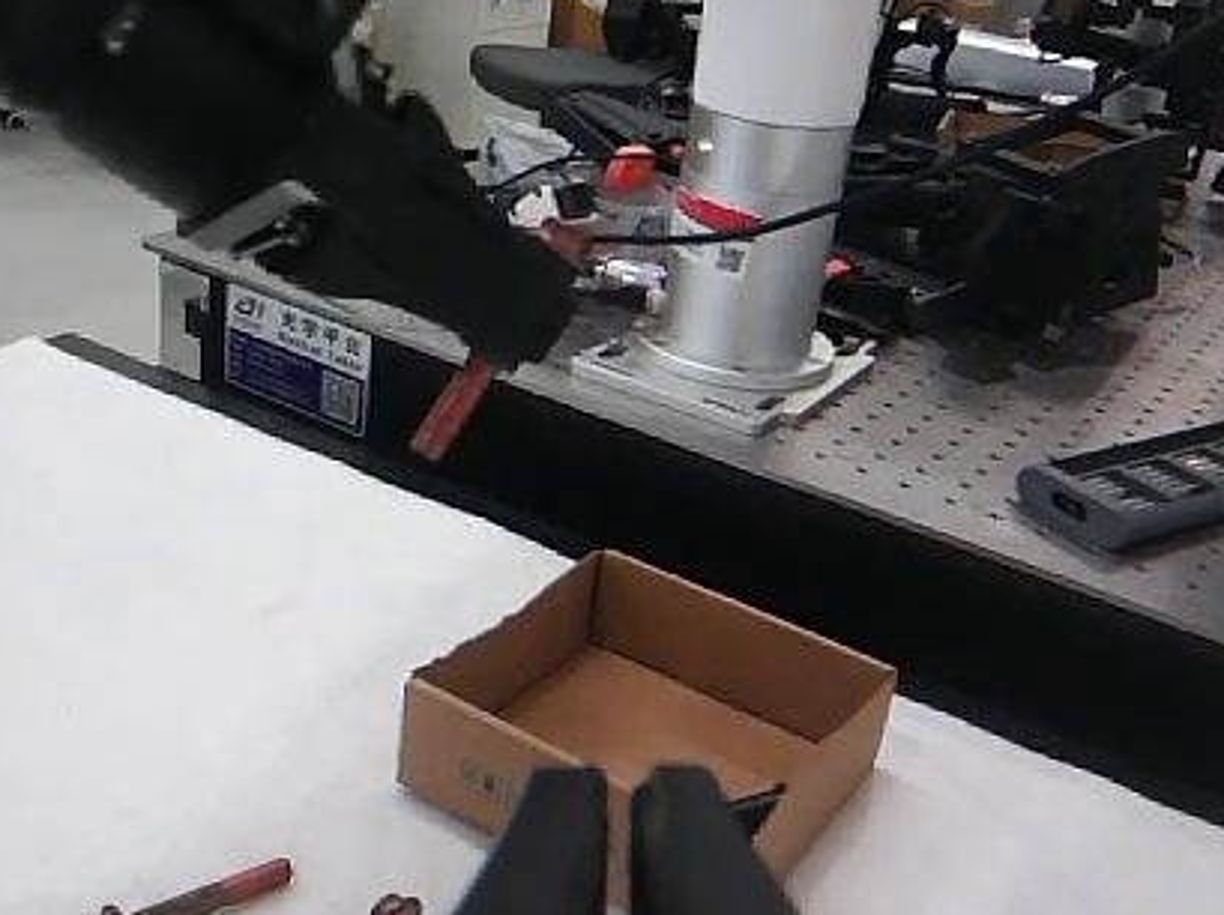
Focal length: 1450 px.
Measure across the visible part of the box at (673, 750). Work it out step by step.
Actual size ≈ 17.2 cm
Opposite edges: (448, 655), (834, 818)
Size in the image = √((834 − 448)² + (818 − 655)²) = 419 px
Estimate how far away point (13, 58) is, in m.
0.318
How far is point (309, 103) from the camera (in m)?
0.346
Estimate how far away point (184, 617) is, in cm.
69.3
